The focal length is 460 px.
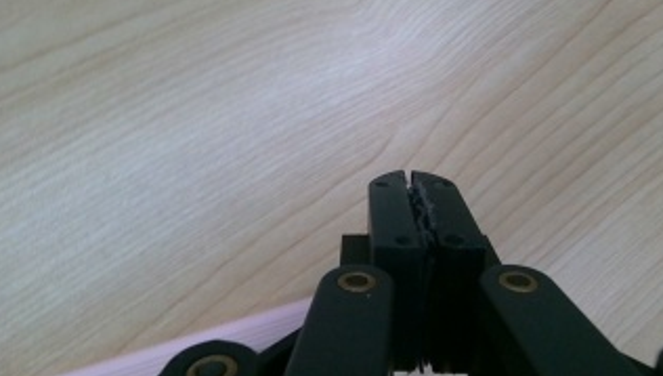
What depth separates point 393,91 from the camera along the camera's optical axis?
16.8 cm

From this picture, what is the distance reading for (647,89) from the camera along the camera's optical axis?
0.18 m

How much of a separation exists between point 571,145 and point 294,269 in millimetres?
118

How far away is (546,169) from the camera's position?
6.79 inches

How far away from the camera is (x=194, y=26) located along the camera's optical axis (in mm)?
161

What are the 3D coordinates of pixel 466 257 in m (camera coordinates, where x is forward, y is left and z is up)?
(0.076, -0.023, -0.012)

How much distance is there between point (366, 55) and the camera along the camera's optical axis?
16.8cm

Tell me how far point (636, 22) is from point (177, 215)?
0.20 meters

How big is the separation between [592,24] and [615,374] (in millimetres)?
176

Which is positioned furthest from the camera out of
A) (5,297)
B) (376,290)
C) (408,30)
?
(408,30)

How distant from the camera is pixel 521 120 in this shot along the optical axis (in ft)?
0.57

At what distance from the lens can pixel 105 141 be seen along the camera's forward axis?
15.3 centimetres

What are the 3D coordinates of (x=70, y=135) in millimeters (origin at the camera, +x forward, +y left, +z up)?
(151, 83, 17)

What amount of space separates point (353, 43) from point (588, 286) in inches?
5.10

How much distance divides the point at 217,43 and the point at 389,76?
0.202 feet

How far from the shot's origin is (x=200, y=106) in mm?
158

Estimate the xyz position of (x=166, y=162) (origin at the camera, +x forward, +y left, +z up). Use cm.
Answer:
(15.4, 5.4, 0.8)

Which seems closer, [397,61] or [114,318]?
[114,318]

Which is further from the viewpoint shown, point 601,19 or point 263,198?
point 601,19

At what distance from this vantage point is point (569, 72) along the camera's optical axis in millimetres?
179

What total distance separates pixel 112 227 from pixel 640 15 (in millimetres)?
222

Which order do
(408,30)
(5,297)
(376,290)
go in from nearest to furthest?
(376,290) → (5,297) → (408,30)

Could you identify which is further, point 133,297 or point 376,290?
point 133,297
